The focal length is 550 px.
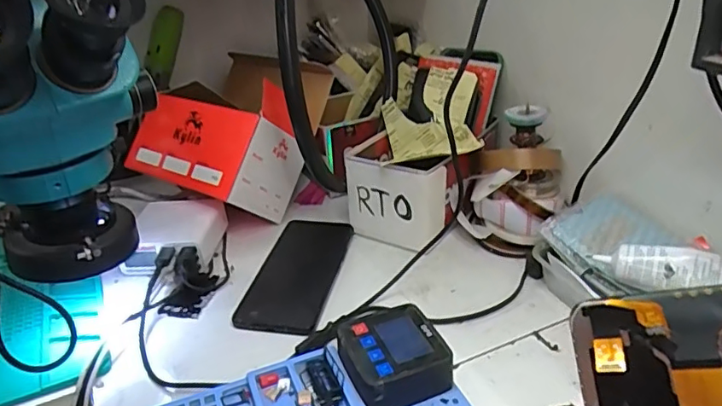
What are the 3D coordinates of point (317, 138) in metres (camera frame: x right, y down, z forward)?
(-0.051, -0.076, 0.647)

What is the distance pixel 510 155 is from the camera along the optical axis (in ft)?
1.836

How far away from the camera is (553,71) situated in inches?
21.62

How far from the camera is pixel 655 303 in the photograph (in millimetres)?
177

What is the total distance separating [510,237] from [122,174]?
0.491 m

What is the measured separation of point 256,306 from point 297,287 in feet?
0.139

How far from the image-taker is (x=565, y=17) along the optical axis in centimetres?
64.7

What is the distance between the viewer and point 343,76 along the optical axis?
29.05 inches

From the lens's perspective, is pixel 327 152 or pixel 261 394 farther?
pixel 327 152

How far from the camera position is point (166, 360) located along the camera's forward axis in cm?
46.9

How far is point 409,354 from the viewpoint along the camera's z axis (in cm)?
38.9

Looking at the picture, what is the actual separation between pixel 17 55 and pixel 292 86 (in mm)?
268

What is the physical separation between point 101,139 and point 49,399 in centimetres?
20.7

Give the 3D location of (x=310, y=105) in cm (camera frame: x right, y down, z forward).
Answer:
(-5.6, -10.9, 61.3)

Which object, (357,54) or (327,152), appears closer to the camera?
(327,152)

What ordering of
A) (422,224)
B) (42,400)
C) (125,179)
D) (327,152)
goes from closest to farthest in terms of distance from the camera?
1. (42,400)
2. (422,224)
3. (327,152)
4. (125,179)

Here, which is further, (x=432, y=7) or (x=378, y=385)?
(x=432, y=7)

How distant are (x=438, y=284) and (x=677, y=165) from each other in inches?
9.10

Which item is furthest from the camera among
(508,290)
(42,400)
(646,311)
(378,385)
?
(508,290)

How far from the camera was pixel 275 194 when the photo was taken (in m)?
0.607

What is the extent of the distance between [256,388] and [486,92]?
379 millimetres

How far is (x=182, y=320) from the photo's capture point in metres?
0.490

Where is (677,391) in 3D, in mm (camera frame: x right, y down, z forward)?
(98, 58, 171)
